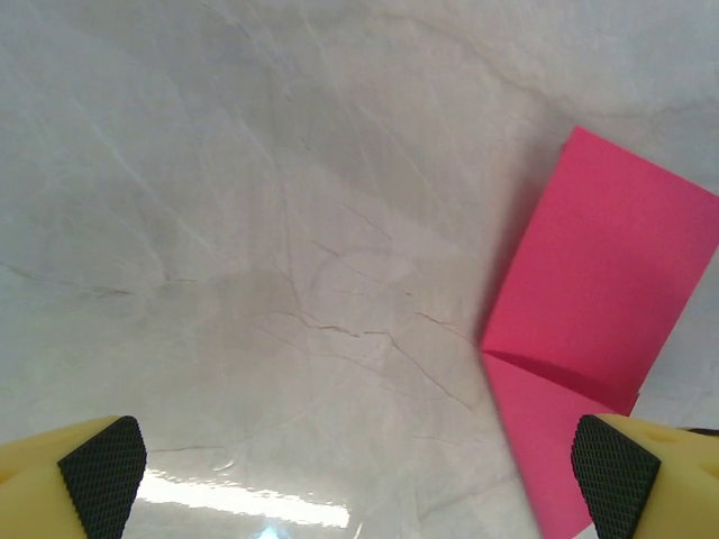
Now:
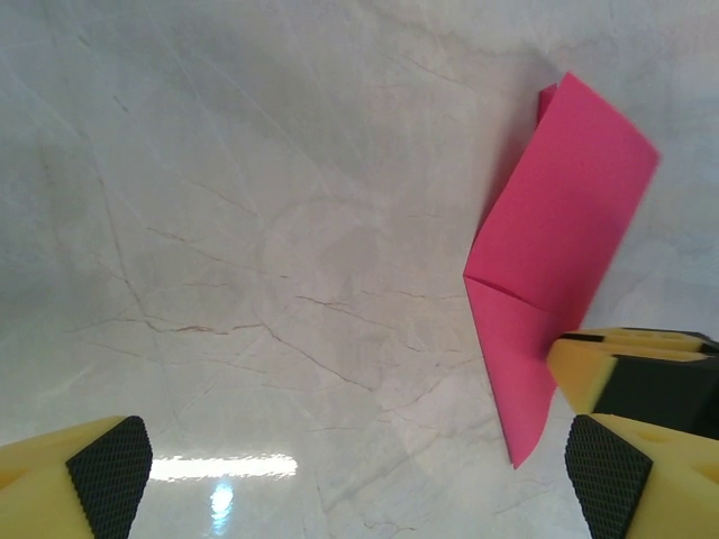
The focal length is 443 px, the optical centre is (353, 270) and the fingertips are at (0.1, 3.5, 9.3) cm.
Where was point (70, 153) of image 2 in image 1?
[268, 179]
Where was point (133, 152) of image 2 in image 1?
[309, 181]
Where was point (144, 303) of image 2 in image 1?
[301, 302]
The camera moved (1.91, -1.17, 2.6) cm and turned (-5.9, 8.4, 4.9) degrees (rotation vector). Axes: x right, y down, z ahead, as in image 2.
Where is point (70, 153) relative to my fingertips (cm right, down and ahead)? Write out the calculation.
In image 1: (268, 179)
Lens distortion: small
Without the rotation = (268, 179) rotated by (5.9, -8.4, -4.9) degrees = (185, 136)
Disparity in x = 185 − 70 = 115 px
Pixels from centre = 185 − 353 = -168 px
Depth = (focal length × move right − pixels from centre × move ahead) ÷ disparity = (443 × 1.91 − (-168) × 2.6) ÷ 115 = (846.13 − (-436.8)) ÷ 115 = 1282.93 ÷ 115 = 11.2 cm
Right of the camera = (x − centre x) × depth ÷ focal length = (70 − 353) × 11.2 ÷ 443 = -7.2 cm
Down from the camera = (y − centre y) × depth ÷ focal length = (153 − 270) × 11.2 ÷ 443 = -3.0 cm
Offset = (right, down, depth) − fingertips = (-7.2, -3.0, 11.2) − (0.1, 3.5, 9.3) = (-7.3, -6.5, 1.9) cm
Is that point where the fingertips would close? no
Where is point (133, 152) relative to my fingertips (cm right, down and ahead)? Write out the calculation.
In image 1: (309, 181)
Lens distortion: small
Without the rotation = (309, 181) rotated by (5.9, -8.4, -4.9) degrees = (230, 136)
Disparity in x = 230 − 133 = 97 px
Pixels from centre = 230 − 353 = -123 px
Depth = (focal length × move right − pixels from centre × move ahead) ÷ disparity = (443 × 1.91 − (-123) × 2.6) ÷ 97 = (846.13 − (-319.8)) ÷ 97 = 1165.93 ÷ 97 = 12.0 cm
Right of the camera = (x − centre x) × depth ÷ focal length = (133 − 353) × 12.0 ÷ 443 = -6.0 cm
Down from the camera = (y − centre y) × depth ÷ focal length = (152 − 270) × 12.0 ÷ 443 = -3.2 cm
Offset = (right, down, depth) − fingertips = (-6.0, -3.2, 12.0) − (0.1, 3.5, 9.3) = (-6.1, -6.7, 2.7) cm
Is that point where the fingertips would close? no
